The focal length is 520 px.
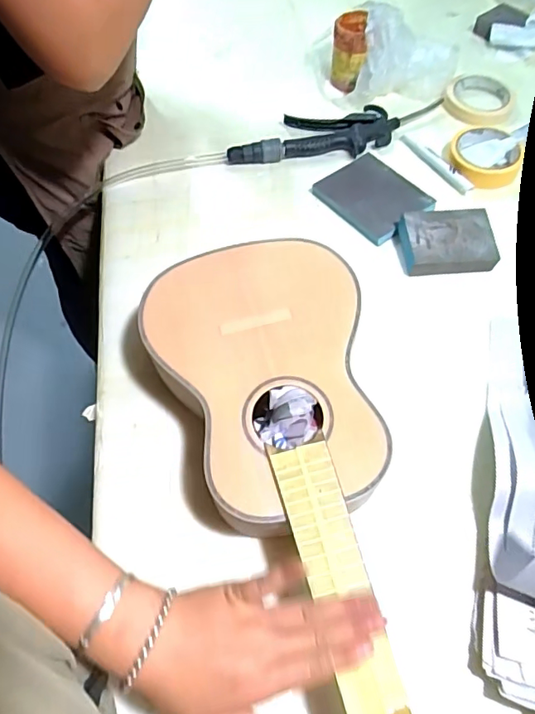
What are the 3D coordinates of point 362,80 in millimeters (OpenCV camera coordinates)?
(129, -376, 706)

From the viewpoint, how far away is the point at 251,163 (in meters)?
0.67

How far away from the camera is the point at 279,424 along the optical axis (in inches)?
16.88

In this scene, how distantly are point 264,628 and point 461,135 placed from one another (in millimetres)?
623

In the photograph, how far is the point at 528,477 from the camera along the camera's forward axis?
0.42m

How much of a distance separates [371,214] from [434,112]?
0.24 metres

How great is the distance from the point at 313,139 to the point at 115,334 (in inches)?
14.28

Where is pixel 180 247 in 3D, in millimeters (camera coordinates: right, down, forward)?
(-103, -131, 618)

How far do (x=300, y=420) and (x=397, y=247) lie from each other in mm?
277

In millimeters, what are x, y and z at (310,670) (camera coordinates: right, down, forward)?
(27, 198, 327)

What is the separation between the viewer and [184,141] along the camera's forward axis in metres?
0.71

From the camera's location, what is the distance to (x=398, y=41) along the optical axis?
71.8cm

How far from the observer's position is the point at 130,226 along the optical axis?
629 millimetres

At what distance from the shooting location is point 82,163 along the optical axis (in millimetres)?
690

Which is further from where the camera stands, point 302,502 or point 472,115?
point 472,115

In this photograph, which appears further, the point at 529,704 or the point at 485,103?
the point at 485,103

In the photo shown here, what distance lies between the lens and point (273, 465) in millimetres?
402

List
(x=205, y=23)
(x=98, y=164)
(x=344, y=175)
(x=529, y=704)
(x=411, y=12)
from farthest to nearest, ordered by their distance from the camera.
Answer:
(x=411, y=12) → (x=205, y=23) → (x=98, y=164) → (x=344, y=175) → (x=529, y=704)

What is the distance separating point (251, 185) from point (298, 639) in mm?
528

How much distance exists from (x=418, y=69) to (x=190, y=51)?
367 mm

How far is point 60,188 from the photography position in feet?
2.27

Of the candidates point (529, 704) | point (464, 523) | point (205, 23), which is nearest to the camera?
point (529, 704)

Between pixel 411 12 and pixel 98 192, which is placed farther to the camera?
pixel 411 12
